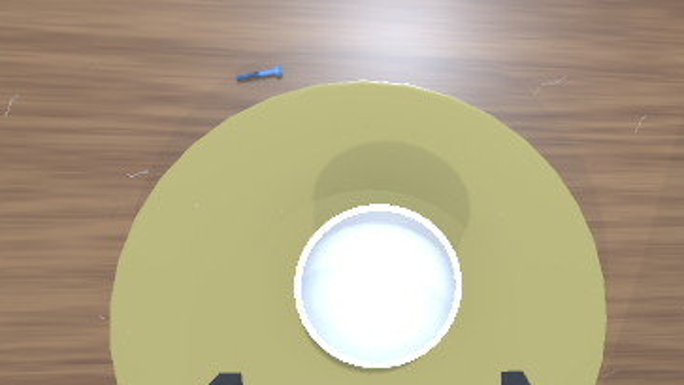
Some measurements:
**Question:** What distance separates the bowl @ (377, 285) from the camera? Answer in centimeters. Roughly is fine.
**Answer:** around 28 cm

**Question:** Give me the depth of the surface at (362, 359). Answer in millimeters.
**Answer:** around 256 mm

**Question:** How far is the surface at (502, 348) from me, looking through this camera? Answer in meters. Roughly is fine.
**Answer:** around 0.28 m

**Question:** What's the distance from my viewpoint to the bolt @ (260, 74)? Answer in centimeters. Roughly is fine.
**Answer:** around 29 cm

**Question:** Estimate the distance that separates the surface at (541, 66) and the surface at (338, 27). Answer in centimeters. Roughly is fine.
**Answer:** around 12 cm

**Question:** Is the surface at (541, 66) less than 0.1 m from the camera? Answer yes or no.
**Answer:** no

